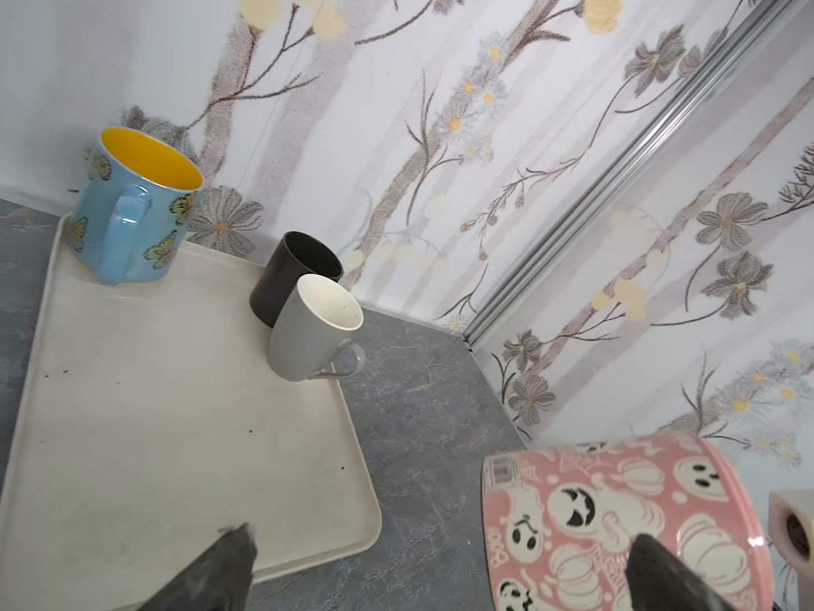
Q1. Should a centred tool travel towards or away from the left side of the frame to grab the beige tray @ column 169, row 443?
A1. towards

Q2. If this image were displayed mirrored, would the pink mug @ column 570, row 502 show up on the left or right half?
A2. left

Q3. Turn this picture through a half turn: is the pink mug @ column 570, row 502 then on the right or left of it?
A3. left

